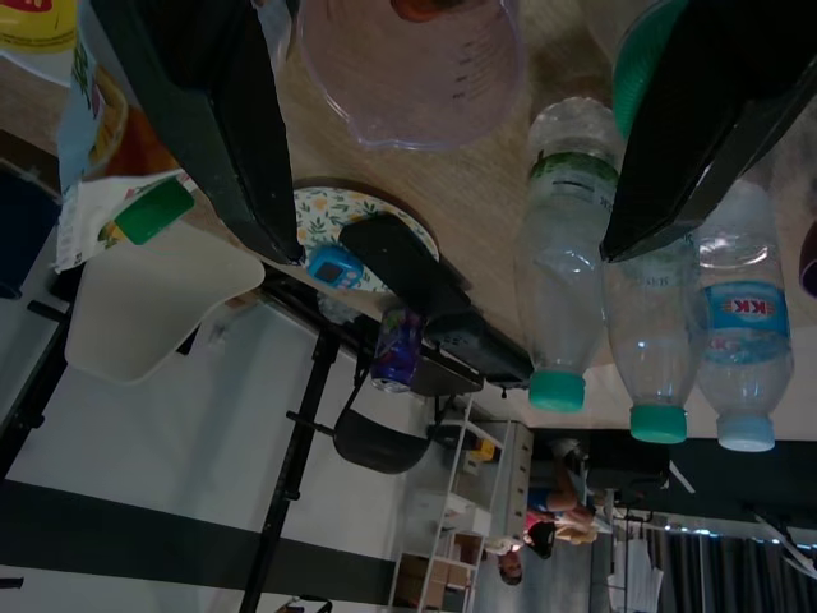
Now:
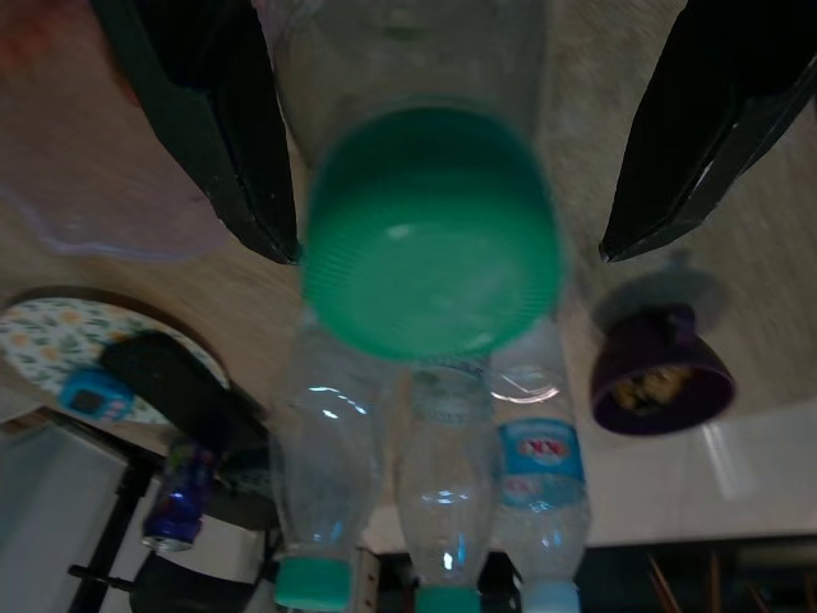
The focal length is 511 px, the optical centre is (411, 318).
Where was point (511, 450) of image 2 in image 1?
[716, 308]
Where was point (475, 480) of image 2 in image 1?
[682, 332]
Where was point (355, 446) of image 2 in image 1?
[587, 295]
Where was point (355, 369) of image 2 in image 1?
[585, 234]
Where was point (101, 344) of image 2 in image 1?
[340, 224]
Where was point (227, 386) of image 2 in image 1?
[438, 259]
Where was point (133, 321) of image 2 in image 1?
[368, 204]
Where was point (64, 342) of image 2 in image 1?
[314, 224]
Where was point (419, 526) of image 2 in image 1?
[634, 362]
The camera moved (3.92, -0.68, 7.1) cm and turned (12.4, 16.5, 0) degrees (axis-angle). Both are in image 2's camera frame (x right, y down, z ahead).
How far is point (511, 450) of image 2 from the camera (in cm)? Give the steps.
Match in image 1: (716, 308)
Lens distortion: small
With the camera's turn undone = (716, 308) rotated by (-12.4, -16.5, 0) degrees = (545, 415)
Shift in y = 415 − 450 = -35 px
Pixels from centre = 415 − 318 = 97 px
Depth = (focal length × move down − pixels from centre × move ahead) / shift = (511 × (-0.68) − 97 × 7.1) / (-35) = (-347.48 − 688.7) / (-35) = -1036.18 / (-35) = 29.6 cm
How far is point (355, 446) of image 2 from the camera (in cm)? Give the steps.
Match in image 1: (587, 295)
Lens distortion: small
With the camera's turn undone = (587, 295) rotated by (-12.4, -16.5, 0) degrees = (434, 405)
Shift in x = 434 − 355 = 79 px
Pixels from centre = 434 − 411 = 23 px
Depth = (focal length × move right − pixels from centre × move ahead) / shift = (511 × 3.92 − 23 × 7.1) / 79 = (2003.12 − 163.3) / 79 = 1839.82 / 79 = 23.3 cm
